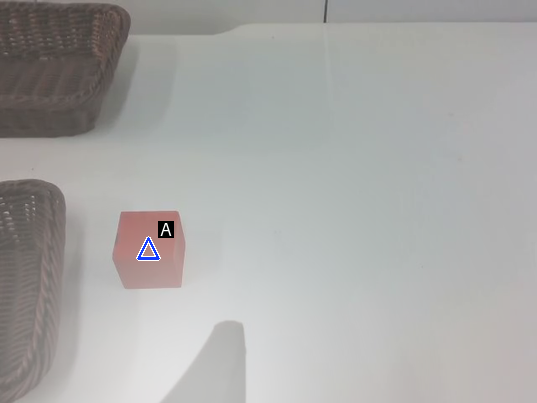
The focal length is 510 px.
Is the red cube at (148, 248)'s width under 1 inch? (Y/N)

N

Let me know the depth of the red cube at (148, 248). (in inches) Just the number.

16.0

